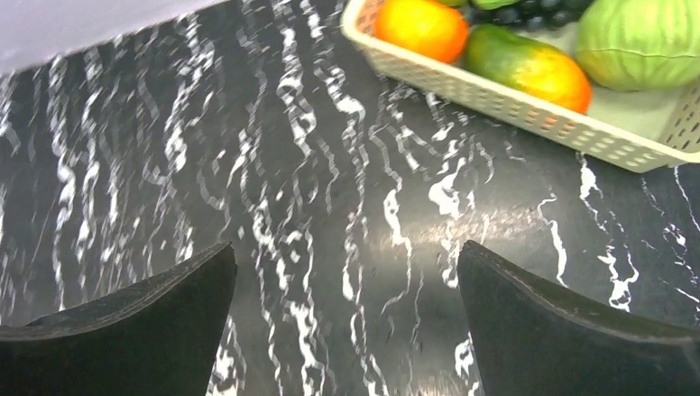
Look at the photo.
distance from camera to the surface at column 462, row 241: 0.369 m
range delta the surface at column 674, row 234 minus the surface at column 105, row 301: 0.236 m
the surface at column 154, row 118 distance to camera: 0.485 m
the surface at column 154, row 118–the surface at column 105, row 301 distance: 0.455 m
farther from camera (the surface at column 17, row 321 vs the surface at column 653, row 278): the surface at column 17, row 321
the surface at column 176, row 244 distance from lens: 0.450 m
